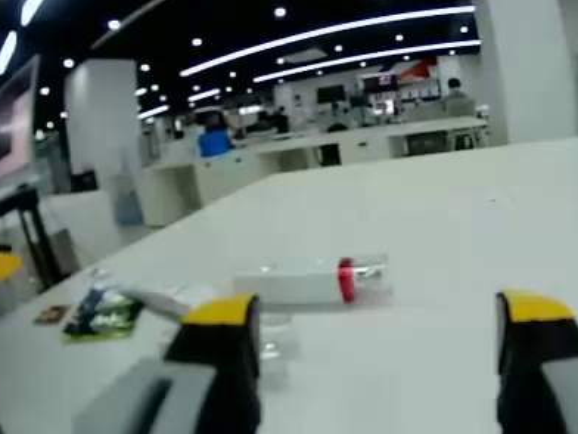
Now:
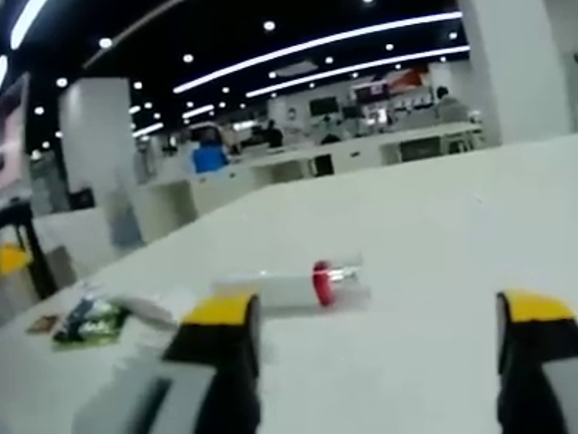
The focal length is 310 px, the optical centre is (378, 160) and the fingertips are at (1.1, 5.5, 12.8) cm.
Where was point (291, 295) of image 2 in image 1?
[302, 293]
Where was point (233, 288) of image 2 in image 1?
[248, 284]
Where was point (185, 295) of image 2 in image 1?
[203, 289]
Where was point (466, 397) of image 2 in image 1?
[470, 397]
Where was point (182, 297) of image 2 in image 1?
[200, 291]
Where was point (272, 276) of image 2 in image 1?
[283, 274]
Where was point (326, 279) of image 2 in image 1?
[348, 277]
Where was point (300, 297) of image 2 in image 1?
[312, 294]
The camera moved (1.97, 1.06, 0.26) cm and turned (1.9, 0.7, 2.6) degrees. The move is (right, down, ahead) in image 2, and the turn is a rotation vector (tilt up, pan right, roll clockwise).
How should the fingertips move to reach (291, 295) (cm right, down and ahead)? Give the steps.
Match in image 1: (302, 293)
Lens distortion: too large to triangulate
Depth by eye ≈ 26.3 cm
Right of the camera ≈ -8.2 cm
Down from the camera ≈ 12.7 cm
From the fingertips = (right, down, depth) - fingertips = (-8.2, 12.7, 26.3) - (1.1, 5.5, 12.8) = (-9.3, 7.2, 13.5) cm
Would closing now pinch that exact spot? no
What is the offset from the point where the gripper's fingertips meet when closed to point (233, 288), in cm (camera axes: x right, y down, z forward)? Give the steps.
Match in image 1: (248, 284)
Lens distortion: too large to triangulate
Depth by eye ≈ 27.0 cm
Right of the camera ≈ -14.6 cm
Down from the camera ≈ 13.0 cm
From the fingertips = (right, down, depth) - fingertips = (-14.6, 13.0, 27.0) - (1.1, 5.5, 12.8) = (-15.7, 7.5, 14.2) cm
Would closing now pinch that exact spot? no
